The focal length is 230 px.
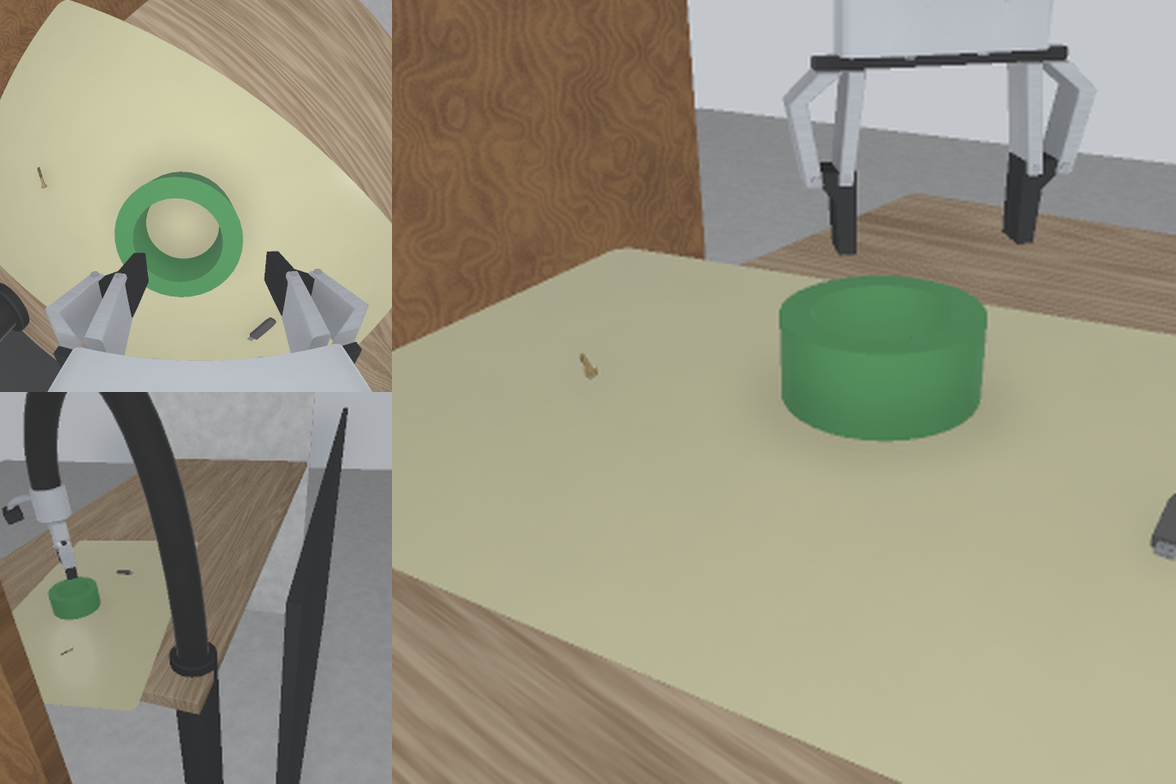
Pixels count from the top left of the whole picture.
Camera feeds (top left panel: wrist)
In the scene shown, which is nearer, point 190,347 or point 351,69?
point 351,69

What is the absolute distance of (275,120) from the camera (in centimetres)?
21.2

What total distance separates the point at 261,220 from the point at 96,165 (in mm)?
182

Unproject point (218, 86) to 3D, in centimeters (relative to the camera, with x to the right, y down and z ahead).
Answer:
(2.1, -10.8, 20.8)

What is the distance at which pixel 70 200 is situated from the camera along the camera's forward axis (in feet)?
0.772

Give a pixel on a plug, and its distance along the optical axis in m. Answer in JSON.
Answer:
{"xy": [262, 329], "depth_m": 0.252}

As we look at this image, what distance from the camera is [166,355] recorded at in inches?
10.80

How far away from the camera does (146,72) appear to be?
0.680 feet

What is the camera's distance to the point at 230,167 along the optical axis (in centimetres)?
22.3

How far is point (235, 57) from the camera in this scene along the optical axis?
20.1 cm

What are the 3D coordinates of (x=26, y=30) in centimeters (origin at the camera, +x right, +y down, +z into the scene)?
(-37.0, -35.1, 31.0)

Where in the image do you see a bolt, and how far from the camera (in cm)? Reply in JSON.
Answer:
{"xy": [42, 179], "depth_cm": 22.7}

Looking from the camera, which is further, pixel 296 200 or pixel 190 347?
pixel 190 347

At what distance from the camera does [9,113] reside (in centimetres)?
21.8

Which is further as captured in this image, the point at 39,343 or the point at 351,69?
the point at 39,343

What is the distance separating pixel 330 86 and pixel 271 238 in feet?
0.596

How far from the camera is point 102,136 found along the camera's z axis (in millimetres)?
221

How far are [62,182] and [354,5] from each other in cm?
42.7
